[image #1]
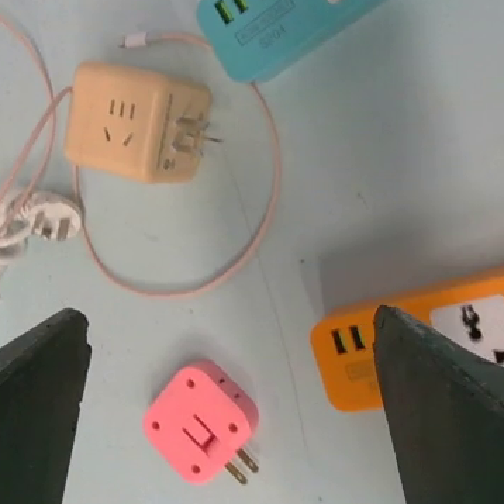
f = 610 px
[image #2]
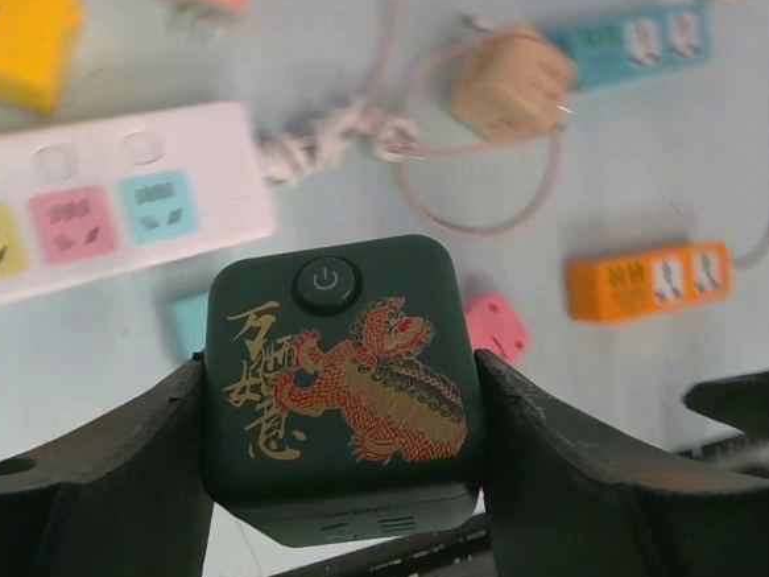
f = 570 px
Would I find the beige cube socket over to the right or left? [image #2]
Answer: right
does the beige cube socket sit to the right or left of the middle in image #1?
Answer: left
